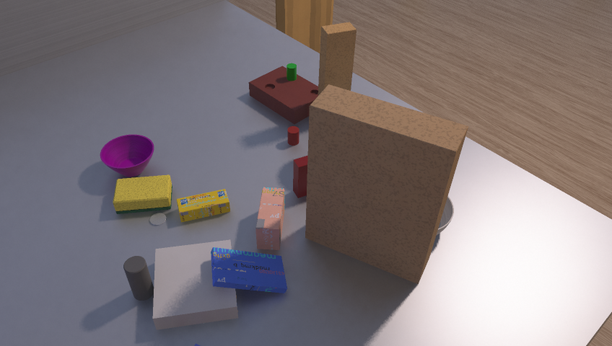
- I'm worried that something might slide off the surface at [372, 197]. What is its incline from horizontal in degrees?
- 90°
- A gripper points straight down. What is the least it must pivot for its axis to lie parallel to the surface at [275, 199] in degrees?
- 90°
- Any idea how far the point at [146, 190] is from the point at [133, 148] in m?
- 0.124 m
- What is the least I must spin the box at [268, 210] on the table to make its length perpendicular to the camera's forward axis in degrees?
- 87°
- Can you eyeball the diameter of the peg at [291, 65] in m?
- 0.021 m
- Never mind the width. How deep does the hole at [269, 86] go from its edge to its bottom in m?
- 0.006 m
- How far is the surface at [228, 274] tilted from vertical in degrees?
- 68°
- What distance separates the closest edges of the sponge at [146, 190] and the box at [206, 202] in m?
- 0.012 m
